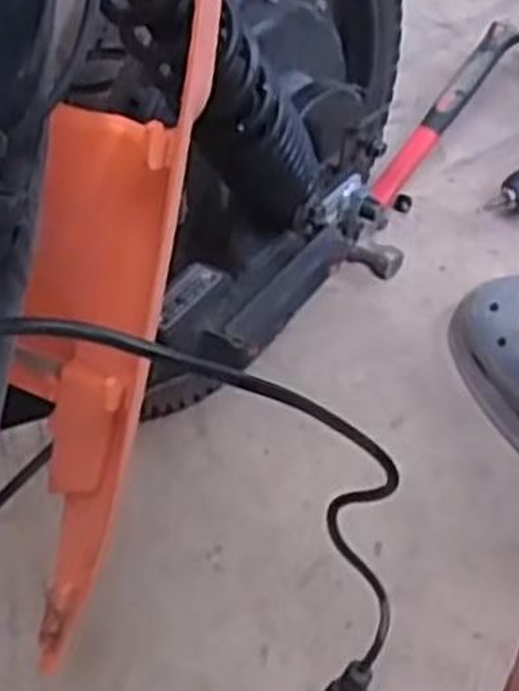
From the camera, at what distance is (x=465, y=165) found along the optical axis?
88.6 centimetres

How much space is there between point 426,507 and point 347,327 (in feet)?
0.516

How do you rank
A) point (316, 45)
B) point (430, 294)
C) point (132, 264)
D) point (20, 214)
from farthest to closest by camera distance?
point (430, 294) → point (316, 45) → point (132, 264) → point (20, 214)

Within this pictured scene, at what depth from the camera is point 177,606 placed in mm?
697

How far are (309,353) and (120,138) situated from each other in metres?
0.406

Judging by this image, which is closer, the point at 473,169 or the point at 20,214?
the point at 20,214

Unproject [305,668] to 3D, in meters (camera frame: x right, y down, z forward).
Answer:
(0.030, 0.207, 0.668)

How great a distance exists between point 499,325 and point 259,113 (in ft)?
1.131

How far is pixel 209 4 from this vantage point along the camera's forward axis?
35.2 centimetres

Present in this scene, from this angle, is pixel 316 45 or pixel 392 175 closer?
pixel 316 45

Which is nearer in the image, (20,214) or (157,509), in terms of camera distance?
(20,214)

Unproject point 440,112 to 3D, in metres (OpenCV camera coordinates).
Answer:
(0.160, -0.206, 0.872)

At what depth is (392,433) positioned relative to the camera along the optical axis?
0.748 metres

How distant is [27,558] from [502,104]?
56.9 centimetres

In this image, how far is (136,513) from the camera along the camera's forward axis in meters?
0.741

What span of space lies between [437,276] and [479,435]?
0.487 feet

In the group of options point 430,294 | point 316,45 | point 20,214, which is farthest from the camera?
point 430,294

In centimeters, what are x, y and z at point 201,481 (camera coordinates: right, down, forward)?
(-4.2, 9.9, 75.1)

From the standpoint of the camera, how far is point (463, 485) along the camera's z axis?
2.367 feet

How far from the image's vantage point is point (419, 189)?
873 mm

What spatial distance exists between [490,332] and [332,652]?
0.248m

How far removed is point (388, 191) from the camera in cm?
85.0

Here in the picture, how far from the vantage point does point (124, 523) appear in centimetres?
73.7
